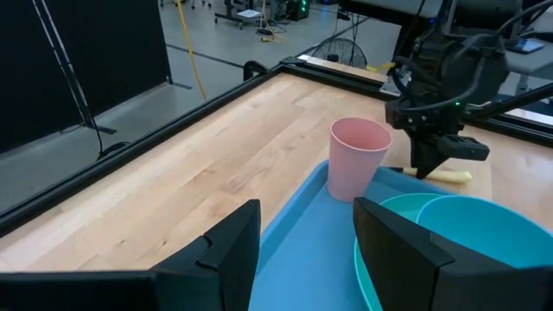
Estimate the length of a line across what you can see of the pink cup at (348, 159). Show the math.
Actual size: about 6.9 cm
Endpoints: (329, 158), (381, 161)
Apparent size = sqrt((381 - 329)^2 + (161 - 158)^2) = 52 px
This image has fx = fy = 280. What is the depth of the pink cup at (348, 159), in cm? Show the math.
Depth = focal length * actual size / apparent size = 280 * 6.9 / 52 = 37.2 cm
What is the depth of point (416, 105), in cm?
38.6
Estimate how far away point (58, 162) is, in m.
1.735
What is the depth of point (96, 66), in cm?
202.6
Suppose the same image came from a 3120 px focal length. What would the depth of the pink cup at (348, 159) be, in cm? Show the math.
Depth = focal length * actual size / apparent size = 3120 * 6.9 / 52 = 414.0 cm
